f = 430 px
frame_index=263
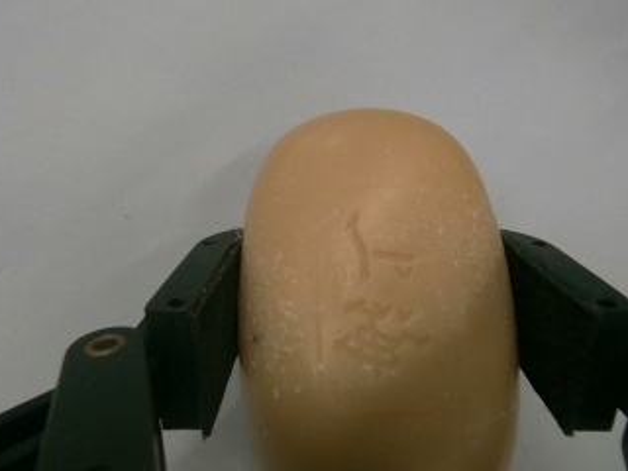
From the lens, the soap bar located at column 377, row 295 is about 73 millimetres away.
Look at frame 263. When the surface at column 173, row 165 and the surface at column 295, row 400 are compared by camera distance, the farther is the surface at column 173, row 165.
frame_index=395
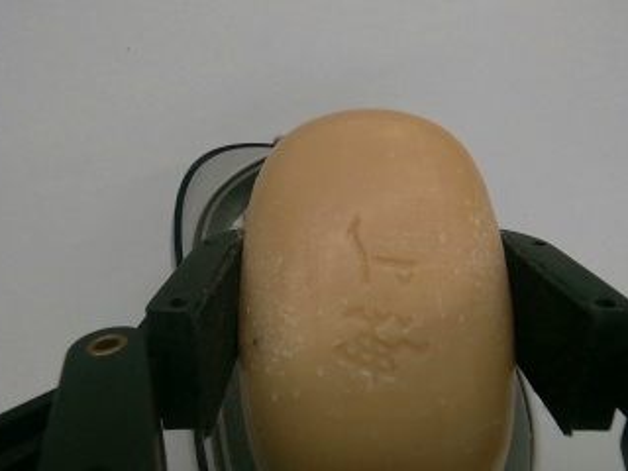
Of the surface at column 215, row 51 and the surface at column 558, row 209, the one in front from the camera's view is the surface at column 558, row 209.
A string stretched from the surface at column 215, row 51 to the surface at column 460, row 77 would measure 129 millimetres.
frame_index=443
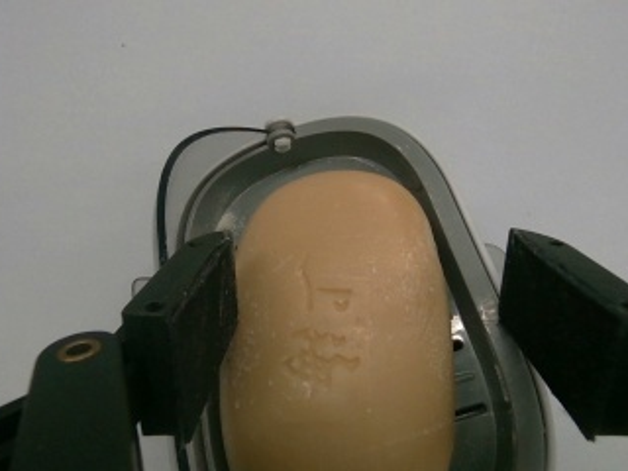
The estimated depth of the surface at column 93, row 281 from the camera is 164 millimetres.
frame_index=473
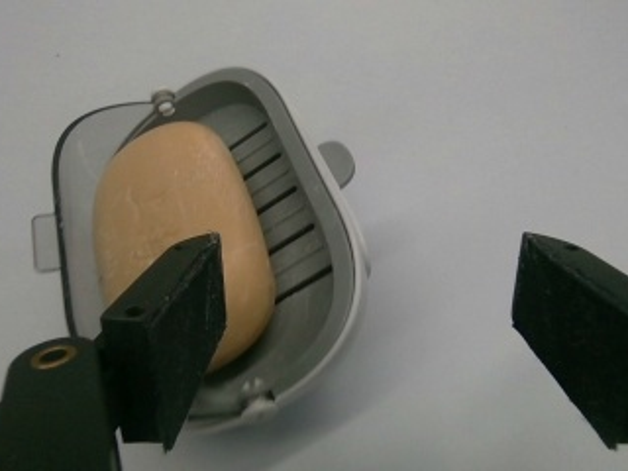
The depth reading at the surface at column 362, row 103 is 236 millimetres.
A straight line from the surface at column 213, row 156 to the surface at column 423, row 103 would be 141 millimetres long.
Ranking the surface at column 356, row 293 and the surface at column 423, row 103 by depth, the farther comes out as the surface at column 423, row 103.
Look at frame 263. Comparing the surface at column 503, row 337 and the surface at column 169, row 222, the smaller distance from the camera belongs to the surface at column 503, row 337.
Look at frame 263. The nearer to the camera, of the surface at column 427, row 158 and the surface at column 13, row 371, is the surface at column 427, row 158.
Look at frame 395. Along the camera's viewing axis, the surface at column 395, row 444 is 69 millimetres out.
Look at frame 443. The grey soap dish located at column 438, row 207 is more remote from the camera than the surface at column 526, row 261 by 33 millimetres.
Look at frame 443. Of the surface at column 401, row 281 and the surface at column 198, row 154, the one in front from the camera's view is the surface at column 401, row 281.
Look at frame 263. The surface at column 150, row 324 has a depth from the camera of 68 millimetres.
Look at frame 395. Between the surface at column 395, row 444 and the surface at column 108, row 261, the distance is 147 millimetres.
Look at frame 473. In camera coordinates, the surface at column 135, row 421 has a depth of 67 millimetres.
